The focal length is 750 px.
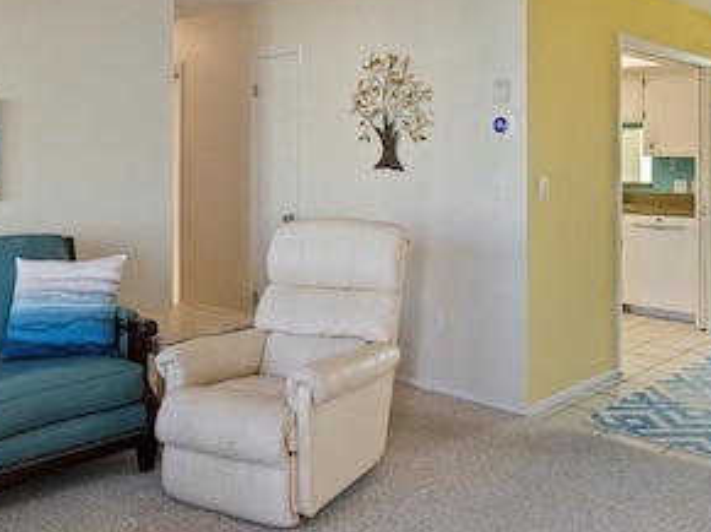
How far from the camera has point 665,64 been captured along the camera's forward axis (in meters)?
6.09

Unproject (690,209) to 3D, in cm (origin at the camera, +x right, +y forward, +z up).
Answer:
(281, 616, 49)

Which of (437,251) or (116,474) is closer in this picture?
(116,474)

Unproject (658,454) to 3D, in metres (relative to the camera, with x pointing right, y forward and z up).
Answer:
(1.43, 3.62, -0.87)

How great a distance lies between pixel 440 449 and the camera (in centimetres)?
372

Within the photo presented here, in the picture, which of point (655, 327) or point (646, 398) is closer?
point (646, 398)

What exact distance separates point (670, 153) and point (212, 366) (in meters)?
4.84

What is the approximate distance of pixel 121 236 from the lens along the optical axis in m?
4.45

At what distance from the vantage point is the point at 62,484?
3.47 m

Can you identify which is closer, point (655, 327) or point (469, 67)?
point (469, 67)

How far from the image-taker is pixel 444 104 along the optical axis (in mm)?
4314

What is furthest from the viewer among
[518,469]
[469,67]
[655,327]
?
[655,327]

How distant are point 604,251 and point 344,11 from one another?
7.48 ft

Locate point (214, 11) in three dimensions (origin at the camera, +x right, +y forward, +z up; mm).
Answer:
(-1109, 5780, 2028)

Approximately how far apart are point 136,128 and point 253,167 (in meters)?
1.28

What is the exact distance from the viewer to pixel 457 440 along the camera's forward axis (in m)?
3.84

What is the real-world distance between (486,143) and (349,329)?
4.57ft

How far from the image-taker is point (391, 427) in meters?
4.02

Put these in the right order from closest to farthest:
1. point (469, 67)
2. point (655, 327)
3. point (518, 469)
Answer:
point (518, 469), point (469, 67), point (655, 327)

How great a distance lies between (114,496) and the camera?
333 cm

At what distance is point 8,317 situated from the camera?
3.56 meters

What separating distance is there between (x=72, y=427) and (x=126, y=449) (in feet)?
1.27

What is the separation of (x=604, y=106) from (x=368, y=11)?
1607 millimetres
